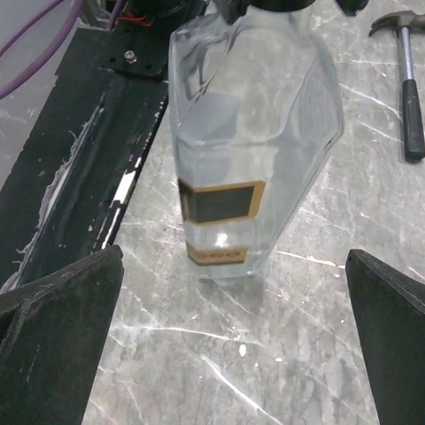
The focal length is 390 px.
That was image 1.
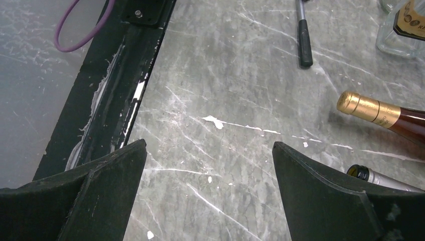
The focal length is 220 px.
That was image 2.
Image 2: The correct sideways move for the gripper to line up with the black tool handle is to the right.
